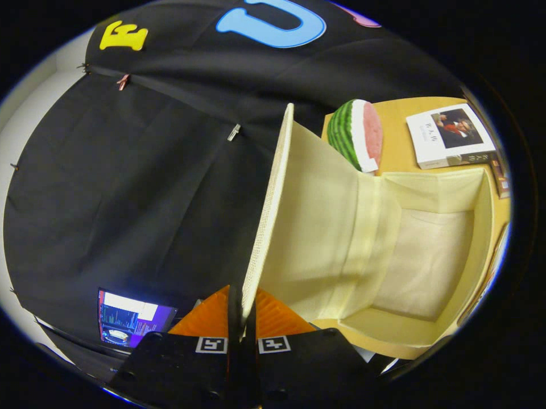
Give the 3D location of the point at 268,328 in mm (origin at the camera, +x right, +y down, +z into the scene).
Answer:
(1, 76, 80)

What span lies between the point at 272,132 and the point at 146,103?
670 millimetres

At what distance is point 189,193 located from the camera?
2.529 ft

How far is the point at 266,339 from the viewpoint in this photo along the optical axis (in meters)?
0.064

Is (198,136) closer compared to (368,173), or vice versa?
(368,173)

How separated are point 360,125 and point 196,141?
0.703 m

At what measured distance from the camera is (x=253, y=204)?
0.952 metres

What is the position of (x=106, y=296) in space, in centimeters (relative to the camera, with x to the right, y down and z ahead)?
(-57.0, 37.6, 37.2)

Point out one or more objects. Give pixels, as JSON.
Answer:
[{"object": "wooden table", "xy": [397, 142]}, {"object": "pale yellow fabric storage box", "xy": [485, 226]}]

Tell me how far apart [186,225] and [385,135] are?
34.59 inches

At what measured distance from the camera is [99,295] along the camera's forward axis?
1.163 feet

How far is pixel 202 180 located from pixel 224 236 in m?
0.328

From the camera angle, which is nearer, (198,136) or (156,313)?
(156,313)

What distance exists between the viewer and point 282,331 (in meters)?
0.076

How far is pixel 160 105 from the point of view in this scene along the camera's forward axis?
0.645 meters

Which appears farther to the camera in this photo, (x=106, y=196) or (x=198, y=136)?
(x=198, y=136)

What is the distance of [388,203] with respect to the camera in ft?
0.965

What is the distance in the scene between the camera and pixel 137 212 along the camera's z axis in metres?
0.624
